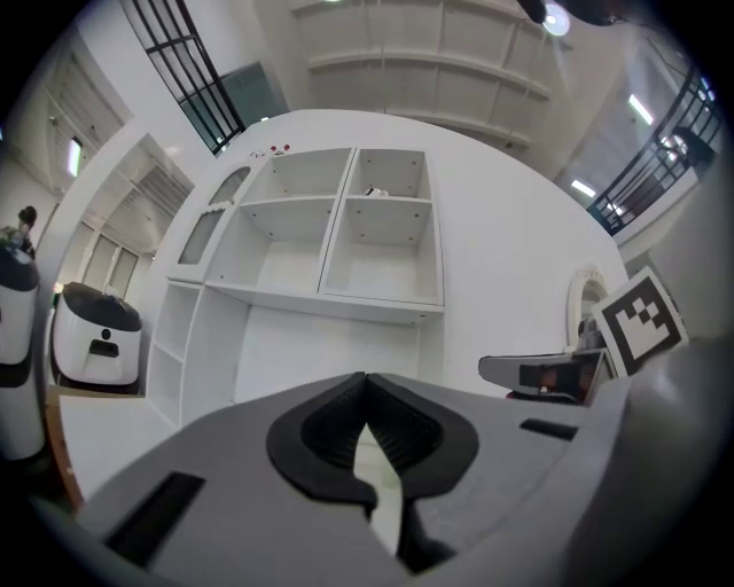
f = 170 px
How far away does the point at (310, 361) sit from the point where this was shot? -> Approx. 22.9 in.
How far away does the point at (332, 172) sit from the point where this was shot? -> Approx. 28.1 in.
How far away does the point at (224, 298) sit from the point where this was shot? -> Approx. 20.4 in.
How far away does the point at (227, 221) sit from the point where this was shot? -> Approx. 19.5 in.
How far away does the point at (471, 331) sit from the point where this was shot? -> Approx. 22.9 in.
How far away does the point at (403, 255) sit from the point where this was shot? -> Approx. 26.9 in.
